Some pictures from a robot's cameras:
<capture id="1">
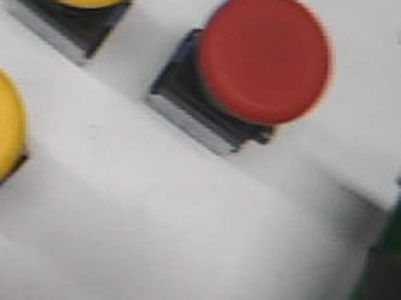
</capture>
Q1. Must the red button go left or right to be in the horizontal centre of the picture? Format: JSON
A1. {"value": "left"}

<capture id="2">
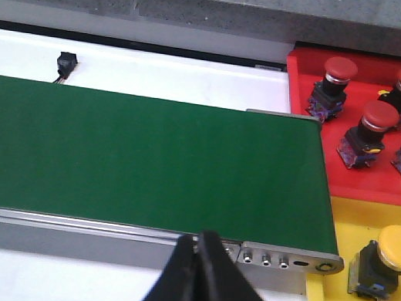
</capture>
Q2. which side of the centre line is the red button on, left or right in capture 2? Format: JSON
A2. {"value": "right"}

